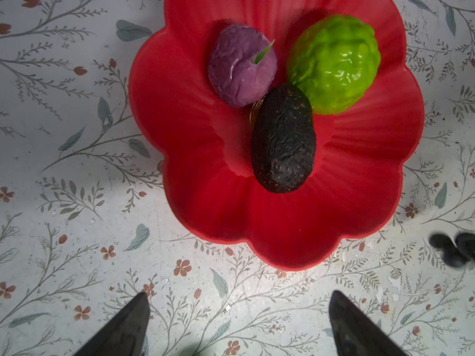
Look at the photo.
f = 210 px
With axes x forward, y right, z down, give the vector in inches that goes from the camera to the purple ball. (6.3, 0.1, -3.0)
